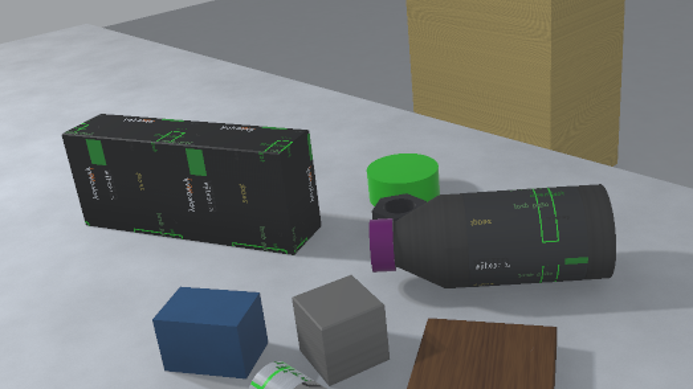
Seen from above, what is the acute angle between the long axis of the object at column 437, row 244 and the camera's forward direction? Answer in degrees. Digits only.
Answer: 84
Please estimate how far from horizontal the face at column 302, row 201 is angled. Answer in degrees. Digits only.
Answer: 90
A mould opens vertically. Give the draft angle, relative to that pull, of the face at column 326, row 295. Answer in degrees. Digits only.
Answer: 90
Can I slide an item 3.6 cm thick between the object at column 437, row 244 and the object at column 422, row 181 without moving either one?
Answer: yes
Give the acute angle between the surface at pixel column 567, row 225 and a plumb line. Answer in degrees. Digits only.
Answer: 39
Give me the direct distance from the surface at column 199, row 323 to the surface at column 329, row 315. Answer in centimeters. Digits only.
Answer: 6.4
